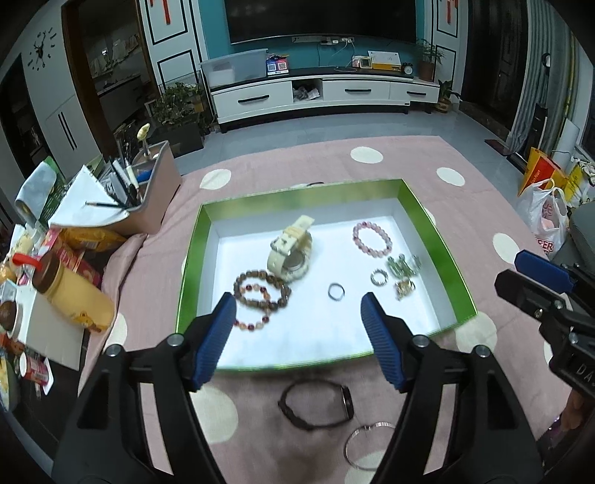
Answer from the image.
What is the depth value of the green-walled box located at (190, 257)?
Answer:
8.9 in
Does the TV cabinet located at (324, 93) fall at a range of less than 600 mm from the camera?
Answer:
No
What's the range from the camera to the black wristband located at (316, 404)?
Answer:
7.2 in
